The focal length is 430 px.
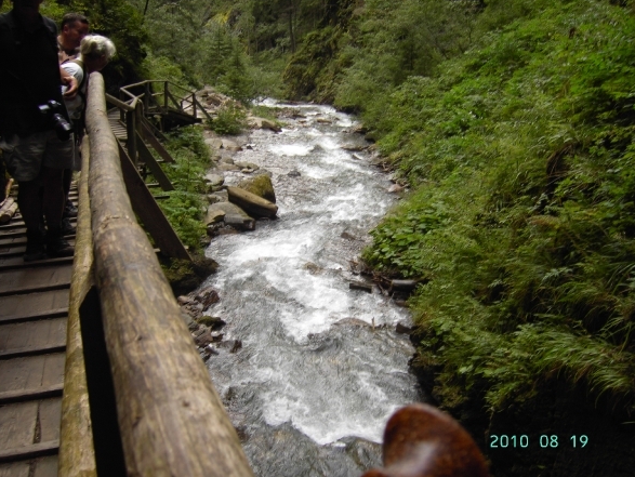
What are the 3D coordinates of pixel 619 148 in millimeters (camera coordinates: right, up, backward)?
(3214, 956, -4642)

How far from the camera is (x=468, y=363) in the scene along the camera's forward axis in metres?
4.51

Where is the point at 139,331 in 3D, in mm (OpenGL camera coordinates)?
(-392, -204, -948)

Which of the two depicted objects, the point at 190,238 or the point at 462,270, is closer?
the point at 462,270

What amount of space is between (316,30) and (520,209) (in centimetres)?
3426

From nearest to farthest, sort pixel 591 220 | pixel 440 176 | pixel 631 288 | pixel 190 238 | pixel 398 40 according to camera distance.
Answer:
1. pixel 631 288
2. pixel 591 220
3. pixel 190 238
4. pixel 440 176
5. pixel 398 40

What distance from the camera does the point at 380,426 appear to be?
15.9 feet

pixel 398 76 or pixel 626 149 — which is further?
pixel 398 76

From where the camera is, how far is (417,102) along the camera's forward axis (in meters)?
14.8

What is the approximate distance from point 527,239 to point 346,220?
5.47m

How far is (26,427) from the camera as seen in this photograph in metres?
2.10

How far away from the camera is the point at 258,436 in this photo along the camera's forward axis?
4.75 m

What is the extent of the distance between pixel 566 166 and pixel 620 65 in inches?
54.1

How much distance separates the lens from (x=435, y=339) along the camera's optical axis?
5.31m

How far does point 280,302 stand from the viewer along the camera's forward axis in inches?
280

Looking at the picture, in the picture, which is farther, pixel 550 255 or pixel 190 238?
pixel 190 238

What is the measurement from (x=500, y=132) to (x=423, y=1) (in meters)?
10.1

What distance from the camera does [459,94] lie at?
12.4 m

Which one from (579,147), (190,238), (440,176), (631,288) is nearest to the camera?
(631,288)

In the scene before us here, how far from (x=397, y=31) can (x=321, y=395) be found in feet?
51.4

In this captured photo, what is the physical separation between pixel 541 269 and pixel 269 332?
374 centimetres

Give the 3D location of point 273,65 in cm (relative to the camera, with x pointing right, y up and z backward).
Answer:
(-427, 1664, -4172)

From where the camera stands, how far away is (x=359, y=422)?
4913 millimetres
